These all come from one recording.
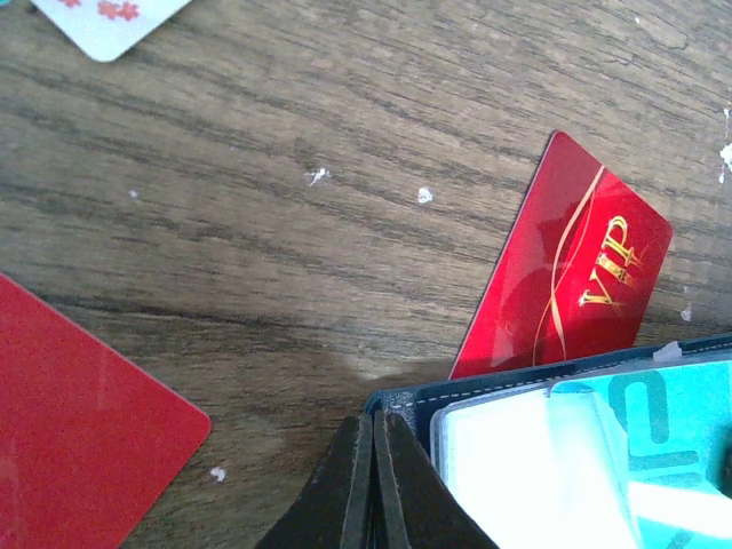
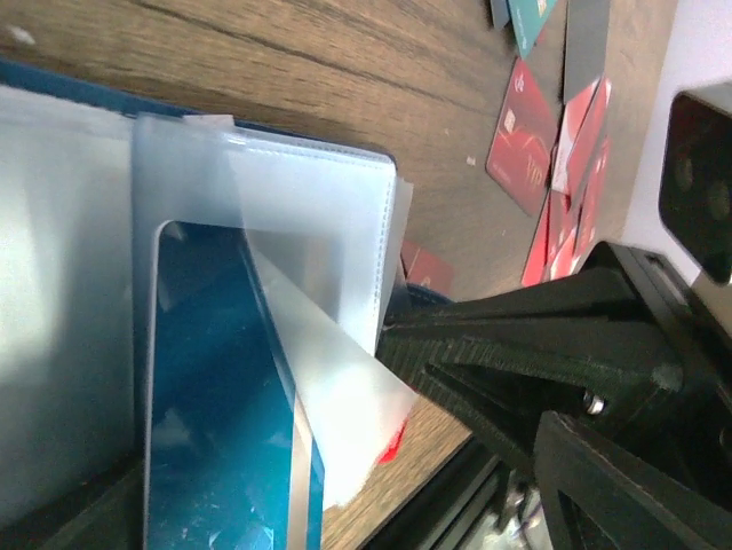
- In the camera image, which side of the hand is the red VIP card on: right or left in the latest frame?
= right
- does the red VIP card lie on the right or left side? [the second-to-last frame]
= right
